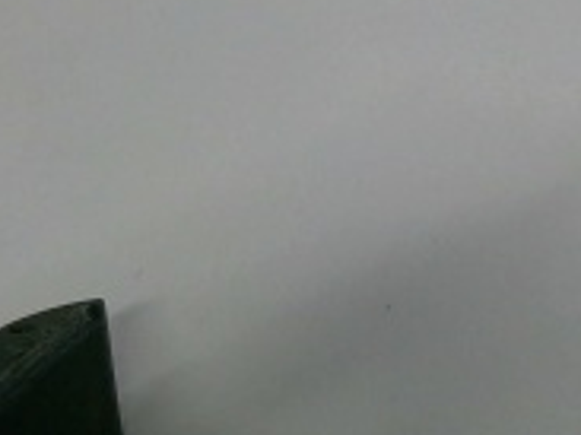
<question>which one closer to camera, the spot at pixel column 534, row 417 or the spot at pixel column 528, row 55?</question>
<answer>spot at pixel column 534, row 417</answer>
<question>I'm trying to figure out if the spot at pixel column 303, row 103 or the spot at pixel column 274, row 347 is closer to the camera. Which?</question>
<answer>spot at pixel column 274, row 347</answer>
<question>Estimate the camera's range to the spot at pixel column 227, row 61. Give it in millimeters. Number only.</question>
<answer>139</answer>
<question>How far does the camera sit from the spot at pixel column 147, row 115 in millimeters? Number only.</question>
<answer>135</answer>
